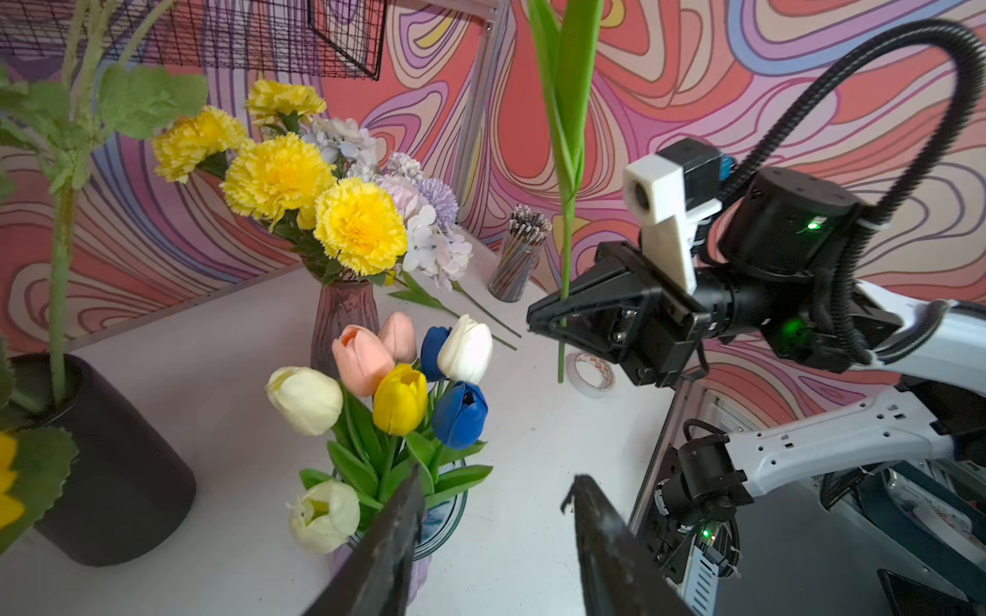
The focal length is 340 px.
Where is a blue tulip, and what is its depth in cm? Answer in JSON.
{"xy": [457, 420], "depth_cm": 19.9}
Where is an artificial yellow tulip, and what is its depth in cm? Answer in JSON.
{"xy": [402, 392], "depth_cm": 19.9}
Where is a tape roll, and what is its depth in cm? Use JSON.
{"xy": [590, 386], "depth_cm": 64.6}
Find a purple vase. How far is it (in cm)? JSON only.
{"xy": [347, 304], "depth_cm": 43.6}
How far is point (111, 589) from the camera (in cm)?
32.5
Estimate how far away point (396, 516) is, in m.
0.079
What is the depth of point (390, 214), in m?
0.273
